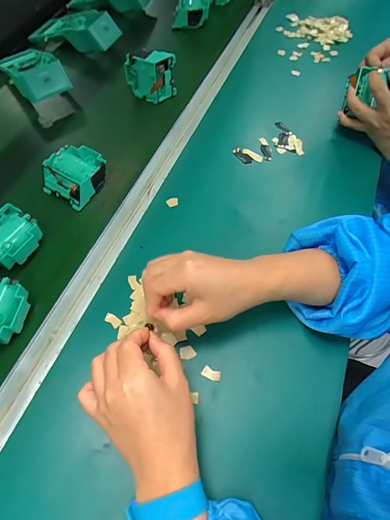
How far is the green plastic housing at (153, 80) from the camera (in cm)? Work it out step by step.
Endpoints: (154, 50), (154, 104)
Real size: about 9.2 cm
Size in the image = 104 - 50 = 54 px
Focal length: about 330 px
Distance from the camera = focal length * real size / size in the image = 330 * 9.2 / 54 = 56.2 cm
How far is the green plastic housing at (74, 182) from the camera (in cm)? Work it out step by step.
Endpoints: (75, 146), (75, 210)
Real size: about 9.3 cm
Size in the image = 210 - 146 = 64 px
Distance from the camera = focal length * real size / size in the image = 330 * 9.3 / 64 = 48.0 cm
